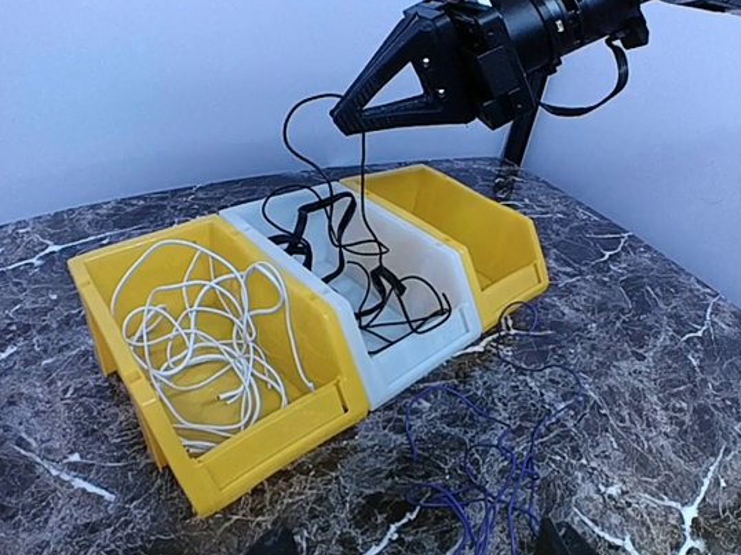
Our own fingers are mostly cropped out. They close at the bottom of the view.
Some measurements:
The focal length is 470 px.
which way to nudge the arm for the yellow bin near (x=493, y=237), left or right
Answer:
Right
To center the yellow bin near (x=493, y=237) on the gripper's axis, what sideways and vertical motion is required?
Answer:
Right 0.080 m; down 0.041 m
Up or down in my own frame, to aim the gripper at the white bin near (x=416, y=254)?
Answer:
Down
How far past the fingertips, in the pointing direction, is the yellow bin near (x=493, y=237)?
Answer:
0.379 m
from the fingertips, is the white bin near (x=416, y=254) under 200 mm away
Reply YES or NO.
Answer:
NO
